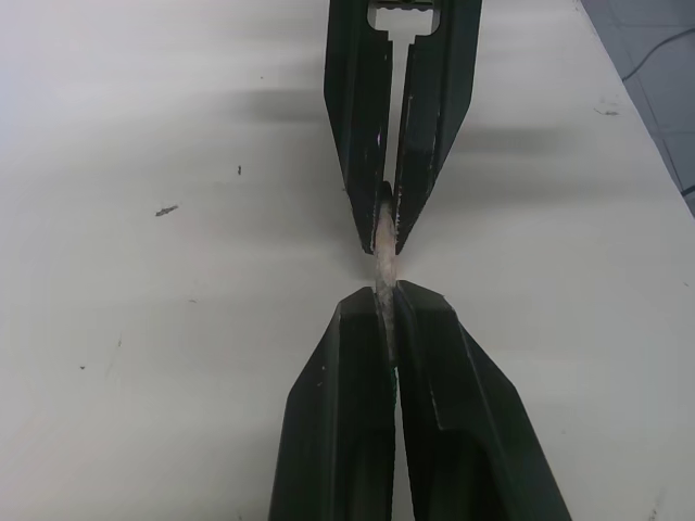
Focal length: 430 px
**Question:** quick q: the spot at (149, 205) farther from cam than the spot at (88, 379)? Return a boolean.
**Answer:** True

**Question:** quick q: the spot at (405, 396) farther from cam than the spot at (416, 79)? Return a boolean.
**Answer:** False

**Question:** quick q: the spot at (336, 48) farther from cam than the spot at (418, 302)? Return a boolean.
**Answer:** True

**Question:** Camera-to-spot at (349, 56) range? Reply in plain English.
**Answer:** About 10.0 centimeters.

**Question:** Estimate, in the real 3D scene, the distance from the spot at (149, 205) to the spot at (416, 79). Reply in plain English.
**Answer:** Looks like 9.6 centimeters.

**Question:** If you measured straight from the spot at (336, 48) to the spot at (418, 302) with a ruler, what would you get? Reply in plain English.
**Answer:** ~6.4 centimeters

